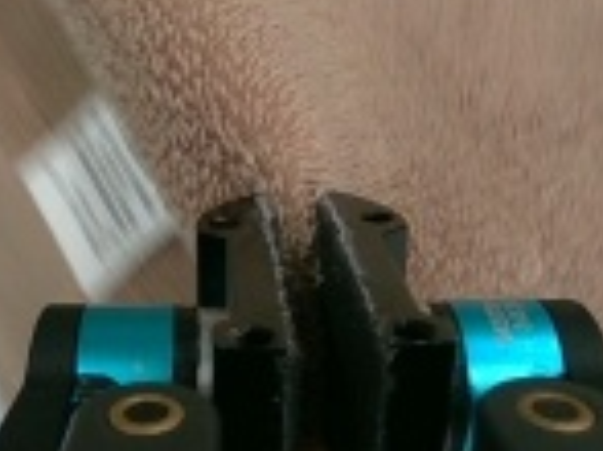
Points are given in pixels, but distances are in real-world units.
Now find how far pixel (x=26, y=334) is from pixel (x=584, y=387). Round it.
Approximately 4 inches

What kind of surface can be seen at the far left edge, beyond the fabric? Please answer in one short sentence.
It is a smooth, brownish surface, too blurred to tell exactly what it's made of.

Which is nearer to the camera, would you say: the point located at (x=92, y=186) or pixel (x=584, y=387)?
Pixel (x=584, y=387)

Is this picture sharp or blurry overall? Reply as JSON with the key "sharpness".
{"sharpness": "blurry"}

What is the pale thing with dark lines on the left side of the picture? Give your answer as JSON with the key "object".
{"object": "white tag or label"}

distance from camera to pixel (x=26, y=334)? Round it.
Approximately 6 inches

